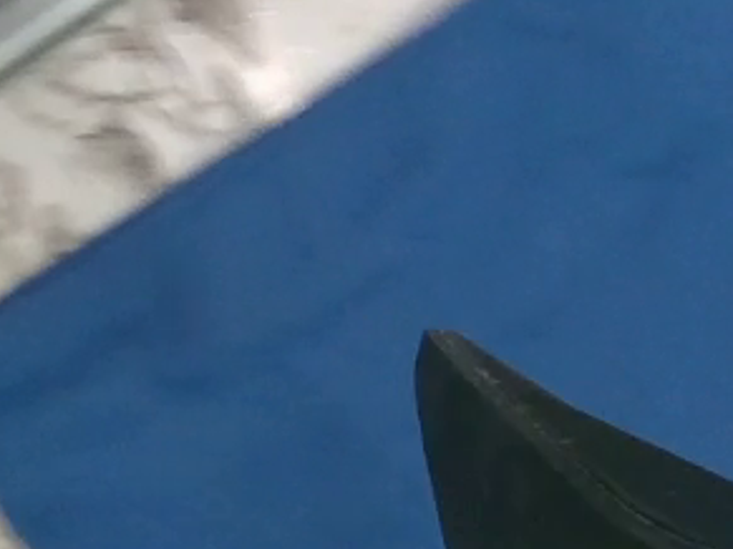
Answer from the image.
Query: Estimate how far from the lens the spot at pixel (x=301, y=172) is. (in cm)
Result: 31.3
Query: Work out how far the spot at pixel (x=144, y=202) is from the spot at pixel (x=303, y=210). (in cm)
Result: 5.1
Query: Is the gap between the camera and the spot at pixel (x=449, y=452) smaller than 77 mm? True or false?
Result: false
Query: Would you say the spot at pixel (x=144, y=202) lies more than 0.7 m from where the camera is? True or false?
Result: false
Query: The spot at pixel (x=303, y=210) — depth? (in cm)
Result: 31.3
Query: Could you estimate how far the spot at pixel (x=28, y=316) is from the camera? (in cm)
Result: 30.4
